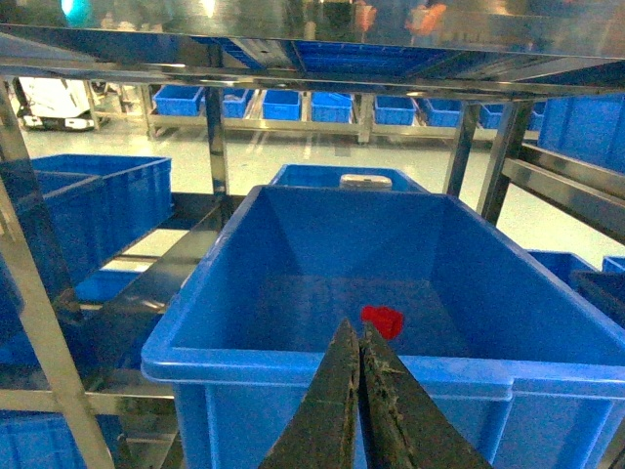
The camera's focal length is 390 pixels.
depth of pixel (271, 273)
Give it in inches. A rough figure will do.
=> 28 in
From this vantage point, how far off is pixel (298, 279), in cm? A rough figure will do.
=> 72 cm
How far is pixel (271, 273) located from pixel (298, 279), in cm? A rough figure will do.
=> 5 cm
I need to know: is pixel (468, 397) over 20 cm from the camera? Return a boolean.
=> True
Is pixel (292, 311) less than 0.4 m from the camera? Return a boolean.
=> False
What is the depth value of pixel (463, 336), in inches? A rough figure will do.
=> 22 in
